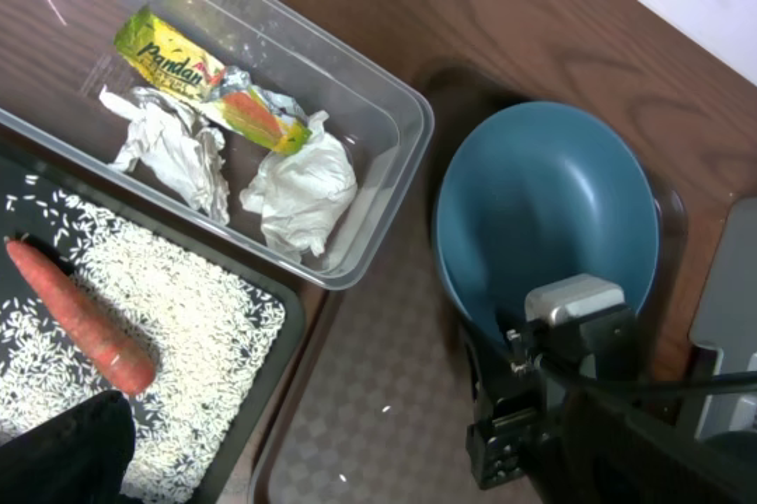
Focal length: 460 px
Measured along its longest side, the carrot @ [108, 347] is about 128mm.
Relative to the camera, the carrot @ [108, 347] sits at a depth of 292mm.
